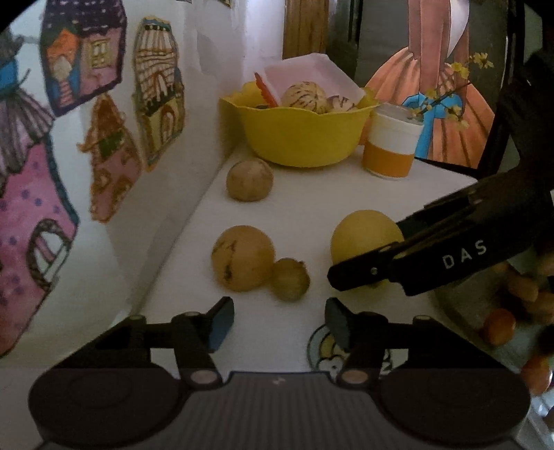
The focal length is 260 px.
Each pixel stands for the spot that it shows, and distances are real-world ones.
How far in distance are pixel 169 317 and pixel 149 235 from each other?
0.056 meters

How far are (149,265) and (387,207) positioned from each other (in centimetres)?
25.8

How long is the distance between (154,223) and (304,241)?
0.127 meters

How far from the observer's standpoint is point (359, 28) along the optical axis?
1.537ft

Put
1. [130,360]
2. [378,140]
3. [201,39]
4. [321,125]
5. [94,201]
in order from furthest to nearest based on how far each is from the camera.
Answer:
[378,140] → [321,125] → [201,39] → [94,201] → [130,360]

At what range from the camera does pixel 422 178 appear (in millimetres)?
369

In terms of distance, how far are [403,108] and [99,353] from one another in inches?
16.07

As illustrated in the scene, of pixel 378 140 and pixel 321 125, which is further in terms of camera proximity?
pixel 378 140

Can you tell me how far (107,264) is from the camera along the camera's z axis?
10.5 centimetres

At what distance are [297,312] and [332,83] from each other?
1.030 ft

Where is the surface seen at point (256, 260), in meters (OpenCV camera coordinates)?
(-0.015, 0.014, 0.168)

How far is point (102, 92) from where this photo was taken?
0.265 ft

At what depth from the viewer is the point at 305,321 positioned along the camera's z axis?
0.537ft

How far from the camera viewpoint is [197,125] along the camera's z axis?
0.228 m

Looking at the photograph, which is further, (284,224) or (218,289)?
(284,224)

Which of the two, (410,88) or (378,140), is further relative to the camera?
(410,88)

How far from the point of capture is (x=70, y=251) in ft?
0.262

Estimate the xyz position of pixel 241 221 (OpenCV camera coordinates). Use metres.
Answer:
(-0.036, -0.017, 0.245)

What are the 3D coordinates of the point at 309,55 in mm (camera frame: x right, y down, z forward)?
(45, -275, 310)

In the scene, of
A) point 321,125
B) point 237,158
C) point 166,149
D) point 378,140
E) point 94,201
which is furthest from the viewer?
point 237,158

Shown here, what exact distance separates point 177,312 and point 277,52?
43.7 centimetres

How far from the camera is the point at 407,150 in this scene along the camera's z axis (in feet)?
1.033

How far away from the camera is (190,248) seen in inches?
8.28
